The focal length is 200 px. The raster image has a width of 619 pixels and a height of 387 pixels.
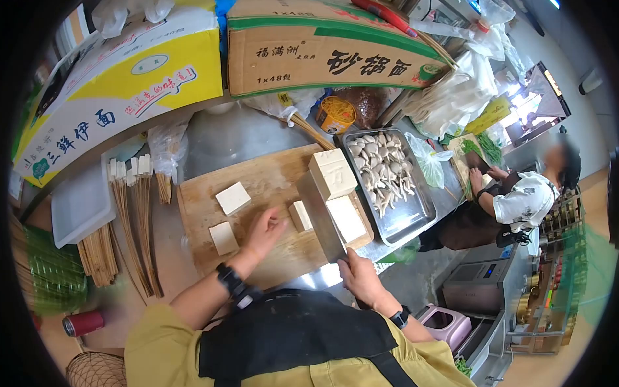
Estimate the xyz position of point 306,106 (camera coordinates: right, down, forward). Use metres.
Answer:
(-0.012, -0.274, 0.598)

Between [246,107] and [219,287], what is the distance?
0.558 metres

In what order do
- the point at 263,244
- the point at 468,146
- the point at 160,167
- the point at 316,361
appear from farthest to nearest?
the point at 468,146 → the point at 160,167 → the point at 263,244 → the point at 316,361

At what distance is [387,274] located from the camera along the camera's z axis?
1.531 meters

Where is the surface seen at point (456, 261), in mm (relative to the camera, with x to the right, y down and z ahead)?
(1726, 785, 1812)

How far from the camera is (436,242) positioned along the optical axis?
1124 millimetres

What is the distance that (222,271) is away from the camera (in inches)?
11.96

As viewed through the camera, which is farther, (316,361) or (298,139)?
(298,139)

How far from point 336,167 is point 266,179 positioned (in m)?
0.184

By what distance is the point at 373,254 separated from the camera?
579 mm

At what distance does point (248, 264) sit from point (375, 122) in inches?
25.89

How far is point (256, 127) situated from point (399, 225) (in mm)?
564

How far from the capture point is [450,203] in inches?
30.95

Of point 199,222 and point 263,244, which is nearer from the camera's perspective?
point 263,244

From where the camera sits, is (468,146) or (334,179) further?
(468,146)

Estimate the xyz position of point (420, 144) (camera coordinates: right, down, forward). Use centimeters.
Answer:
(45.5, -20.4, 73.1)

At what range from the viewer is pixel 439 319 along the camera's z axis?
1463mm

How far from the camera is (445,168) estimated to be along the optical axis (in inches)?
32.16

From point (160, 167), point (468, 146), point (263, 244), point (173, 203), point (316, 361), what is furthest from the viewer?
point (468, 146)

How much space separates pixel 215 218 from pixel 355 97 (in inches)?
23.26

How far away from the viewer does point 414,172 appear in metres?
0.720

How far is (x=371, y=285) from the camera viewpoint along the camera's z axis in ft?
1.065

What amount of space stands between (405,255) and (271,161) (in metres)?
1.081
